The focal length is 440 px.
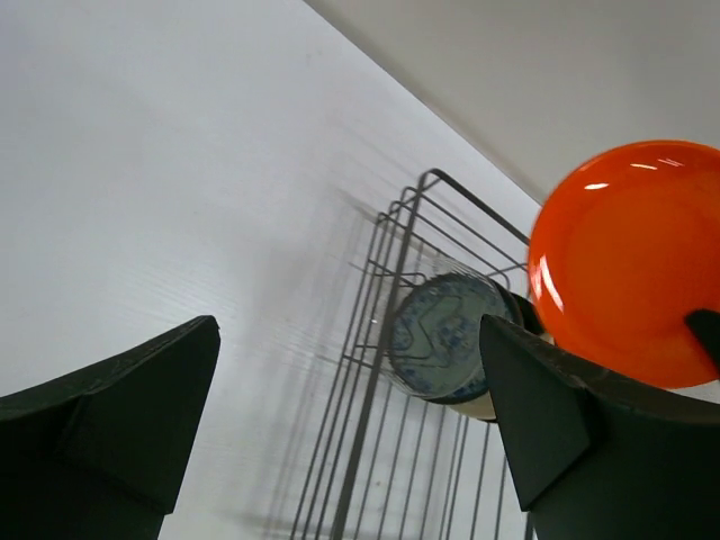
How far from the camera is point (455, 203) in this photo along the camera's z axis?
0.630 metres

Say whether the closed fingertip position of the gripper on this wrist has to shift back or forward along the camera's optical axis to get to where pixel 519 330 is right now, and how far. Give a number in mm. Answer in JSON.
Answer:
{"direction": "back", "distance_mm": 28}

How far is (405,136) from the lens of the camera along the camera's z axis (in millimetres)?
586

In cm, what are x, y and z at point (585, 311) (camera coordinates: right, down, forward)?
(14.2, 2.2, 27.9)

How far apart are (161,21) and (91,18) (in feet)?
0.192

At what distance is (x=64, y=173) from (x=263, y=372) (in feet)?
0.769

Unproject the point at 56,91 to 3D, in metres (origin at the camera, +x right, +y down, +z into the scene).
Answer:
(-0.243, -0.147, 0.346)

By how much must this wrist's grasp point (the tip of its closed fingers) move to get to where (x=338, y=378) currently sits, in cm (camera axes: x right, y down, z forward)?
(-2.1, 9.2, 31.6)

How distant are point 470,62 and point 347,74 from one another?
15.7 cm

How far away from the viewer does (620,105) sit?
1.814ft

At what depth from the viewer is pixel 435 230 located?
0.596m

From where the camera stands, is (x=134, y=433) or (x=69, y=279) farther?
(x=69, y=279)

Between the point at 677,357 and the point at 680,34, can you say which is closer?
the point at 677,357

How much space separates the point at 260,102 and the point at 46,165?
0.207 metres

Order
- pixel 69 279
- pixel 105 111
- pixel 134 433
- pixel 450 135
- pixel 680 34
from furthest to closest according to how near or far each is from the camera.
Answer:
pixel 450 135, pixel 680 34, pixel 105 111, pixel 69 279, pixel 134 433

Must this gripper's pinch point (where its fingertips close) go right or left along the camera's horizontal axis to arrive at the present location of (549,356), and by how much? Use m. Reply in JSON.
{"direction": "right", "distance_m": 0.049}

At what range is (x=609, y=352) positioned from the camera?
10.88 inches

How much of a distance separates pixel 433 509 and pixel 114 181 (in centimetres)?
48.8

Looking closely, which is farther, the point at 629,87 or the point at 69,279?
the point at 629,87

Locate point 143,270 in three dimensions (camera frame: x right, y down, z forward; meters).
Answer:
(-0.184, -0.005, 0.366)

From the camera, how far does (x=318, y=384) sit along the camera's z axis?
0.452m

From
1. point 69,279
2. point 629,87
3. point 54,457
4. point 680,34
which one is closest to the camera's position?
point 54,457

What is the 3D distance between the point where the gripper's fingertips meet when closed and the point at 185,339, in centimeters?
5.1

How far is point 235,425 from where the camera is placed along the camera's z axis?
1.294 ft

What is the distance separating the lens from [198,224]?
40.0 centimetres

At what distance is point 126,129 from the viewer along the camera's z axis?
1.225ft

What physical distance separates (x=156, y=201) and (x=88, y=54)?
0.432ft
